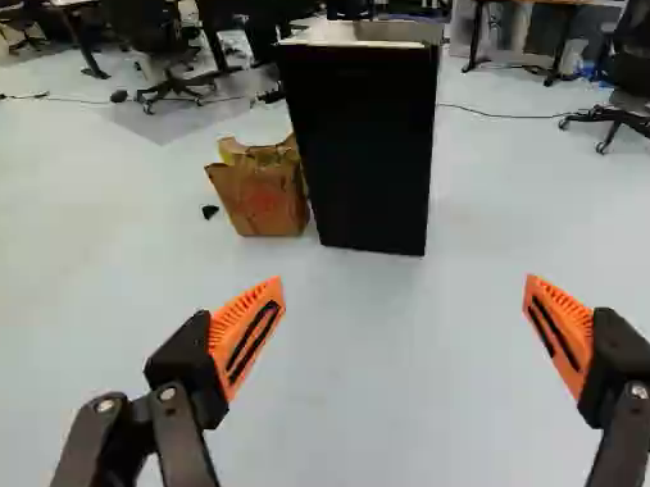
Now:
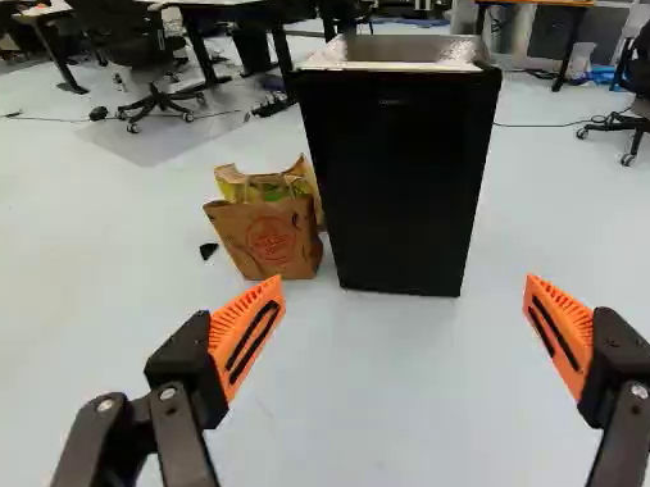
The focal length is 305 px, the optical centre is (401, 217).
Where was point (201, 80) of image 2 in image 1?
[214, 68]
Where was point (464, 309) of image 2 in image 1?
[434, 269]
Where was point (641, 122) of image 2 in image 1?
[620, 114]
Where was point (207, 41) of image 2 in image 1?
[221, 33]
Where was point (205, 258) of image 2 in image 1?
[207, 217]
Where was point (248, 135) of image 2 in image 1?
[252, 118]
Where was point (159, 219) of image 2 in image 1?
[169, 187]
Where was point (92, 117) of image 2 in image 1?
[113, 99]
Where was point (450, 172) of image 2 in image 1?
[406, 136]
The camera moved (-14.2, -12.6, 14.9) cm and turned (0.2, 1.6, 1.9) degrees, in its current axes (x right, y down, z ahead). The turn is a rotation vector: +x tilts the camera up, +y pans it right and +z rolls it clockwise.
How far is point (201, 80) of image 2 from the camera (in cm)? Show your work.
Same point in image 1: (214, 68)
Lens distortion: small
With the camera's turn undone = (214, 68) rotated by (-0.2, -1.6, -1.9) degrees = (197, 73)
Parallax in y = 73 - 80 = -7 px, too small to triangulate
Depth ≈ 317.4 cm
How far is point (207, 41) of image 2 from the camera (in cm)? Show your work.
Same point in image 1: (221, 33)
Lens distortion: small
With the camera's turn undone = (221, 33) rotated by (-0.2, -1.6, -1.9) degrees = (204, 38)
Parallax in x = 204 - 207 = -3 px, too small to triangulate
Depth ≈ 460.0 cm
